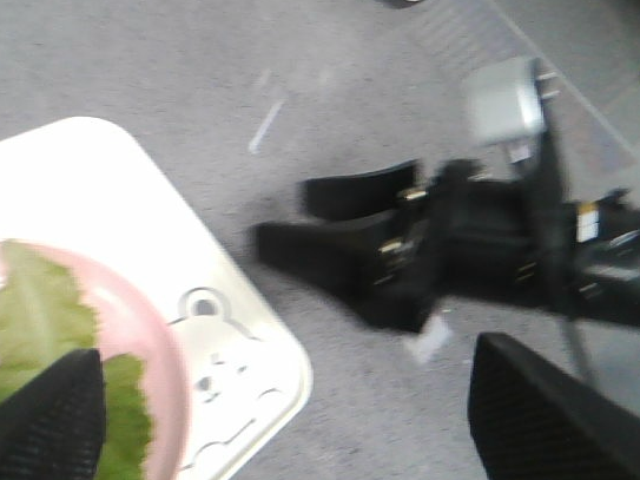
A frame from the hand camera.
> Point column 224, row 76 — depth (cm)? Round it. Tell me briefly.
53 cm from the camera.
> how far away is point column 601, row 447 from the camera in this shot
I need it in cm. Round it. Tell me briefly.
It's roughly 8 cm from the lens.
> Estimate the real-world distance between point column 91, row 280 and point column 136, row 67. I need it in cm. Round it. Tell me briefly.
They're about 20 cm apart.
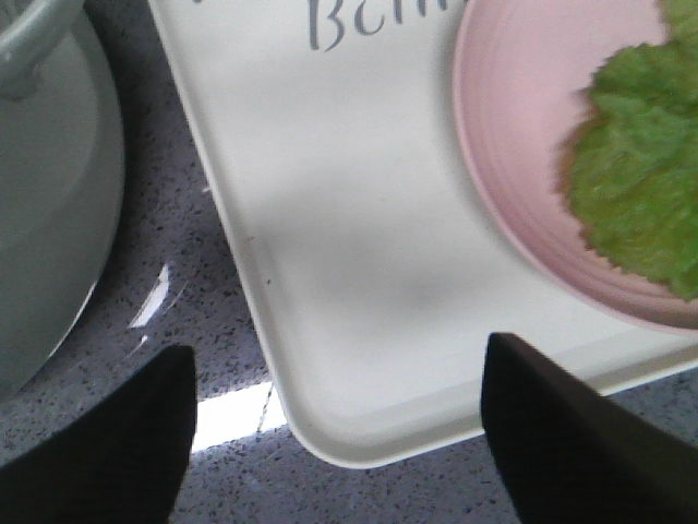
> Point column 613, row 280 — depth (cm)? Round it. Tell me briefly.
25 cm from the camera.
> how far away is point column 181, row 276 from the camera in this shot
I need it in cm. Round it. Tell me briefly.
It's roughly 25 cm from the lens.
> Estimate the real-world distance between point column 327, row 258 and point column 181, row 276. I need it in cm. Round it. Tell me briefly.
They're about 7 cm apart.
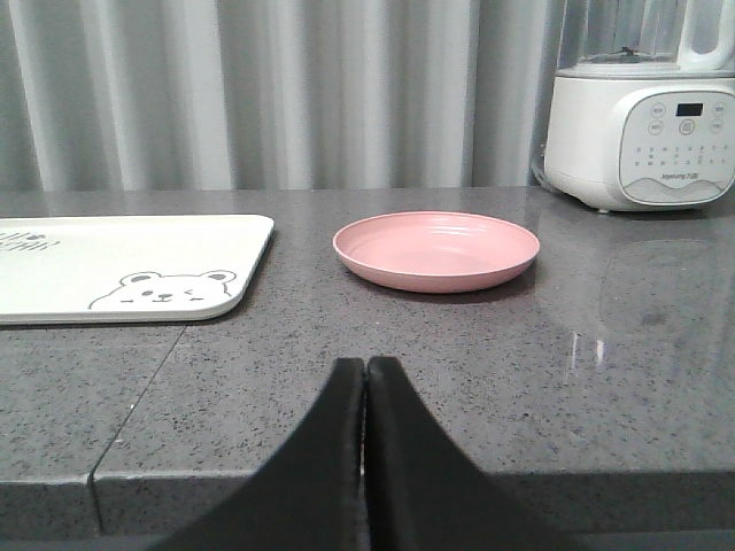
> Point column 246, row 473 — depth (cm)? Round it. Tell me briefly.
29 cm from the camera.
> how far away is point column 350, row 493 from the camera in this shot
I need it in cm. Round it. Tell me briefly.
It's roughly 7 cm from the lens.
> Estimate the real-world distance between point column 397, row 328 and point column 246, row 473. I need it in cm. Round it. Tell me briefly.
They're about 18 cm apart.
